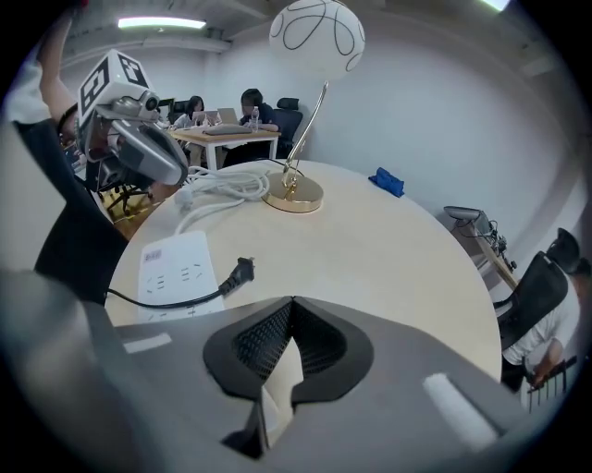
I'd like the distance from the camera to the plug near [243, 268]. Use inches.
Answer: approximately 6 in
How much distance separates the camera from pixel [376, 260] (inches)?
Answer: approximately 9 in
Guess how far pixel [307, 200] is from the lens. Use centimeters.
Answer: approximately 28 cm
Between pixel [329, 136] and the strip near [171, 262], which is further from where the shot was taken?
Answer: pixel [329, 136]
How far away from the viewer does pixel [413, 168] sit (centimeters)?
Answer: approximately 111 cm
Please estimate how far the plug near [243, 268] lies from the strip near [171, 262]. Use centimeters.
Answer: approximately 9 cm
